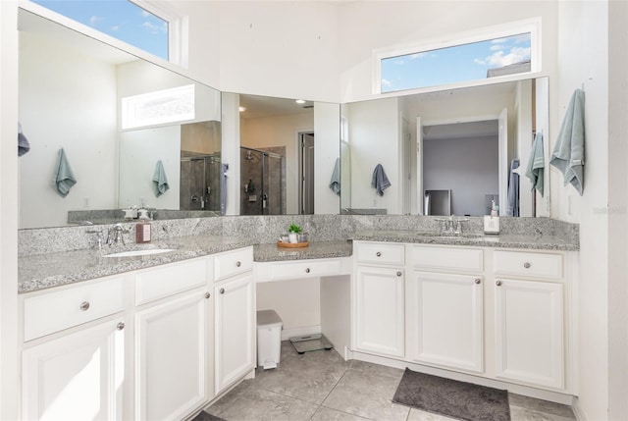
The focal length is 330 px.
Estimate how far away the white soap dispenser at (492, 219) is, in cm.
242.8
